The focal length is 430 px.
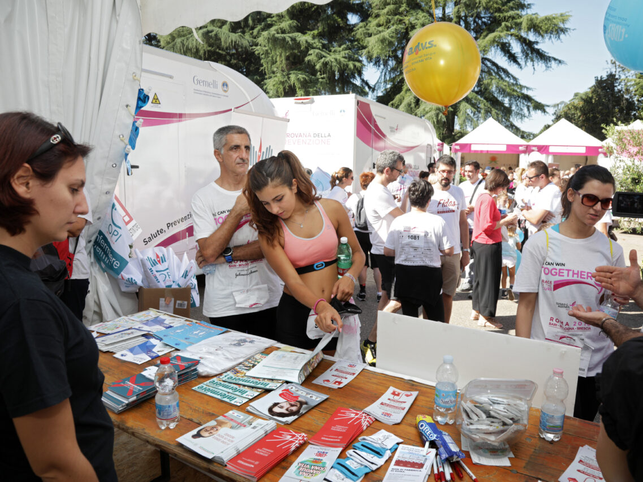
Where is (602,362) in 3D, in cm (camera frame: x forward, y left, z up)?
(212, -139, -60)

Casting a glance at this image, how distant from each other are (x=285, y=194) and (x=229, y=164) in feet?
2.29

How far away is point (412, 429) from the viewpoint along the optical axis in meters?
1.66

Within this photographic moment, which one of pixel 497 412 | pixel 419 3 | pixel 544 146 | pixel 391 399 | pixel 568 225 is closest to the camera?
pixel 497 412

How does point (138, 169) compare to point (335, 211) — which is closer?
point (335, 211)

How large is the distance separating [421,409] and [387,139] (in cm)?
924

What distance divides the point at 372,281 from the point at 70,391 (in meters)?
6.65

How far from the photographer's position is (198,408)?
1809mm

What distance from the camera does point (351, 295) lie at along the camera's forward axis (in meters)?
2.44

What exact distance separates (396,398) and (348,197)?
18.4 feet

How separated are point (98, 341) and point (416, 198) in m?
2.87

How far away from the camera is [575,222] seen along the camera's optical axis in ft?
7.28

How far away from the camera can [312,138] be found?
29.8ft

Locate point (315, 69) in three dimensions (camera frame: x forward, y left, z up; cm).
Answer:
(2126, 27, 839)

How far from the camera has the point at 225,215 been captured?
2824 millimetres

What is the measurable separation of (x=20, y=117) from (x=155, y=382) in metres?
1.25

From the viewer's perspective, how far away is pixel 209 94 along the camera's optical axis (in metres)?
5.66

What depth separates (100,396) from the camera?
1.18 meters

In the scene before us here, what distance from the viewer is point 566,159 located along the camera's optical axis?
23402 millimetres

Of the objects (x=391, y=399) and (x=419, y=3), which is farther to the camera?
(x=419, y=3)

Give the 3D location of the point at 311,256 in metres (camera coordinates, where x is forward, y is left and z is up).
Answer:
(2.43, 0.05, -0.09)

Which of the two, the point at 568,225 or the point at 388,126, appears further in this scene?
the point at 388,126

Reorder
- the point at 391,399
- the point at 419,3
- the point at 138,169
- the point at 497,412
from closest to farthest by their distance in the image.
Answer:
the point at 497,412
the point at 391,399
the point at 138,169
the point at 419,3
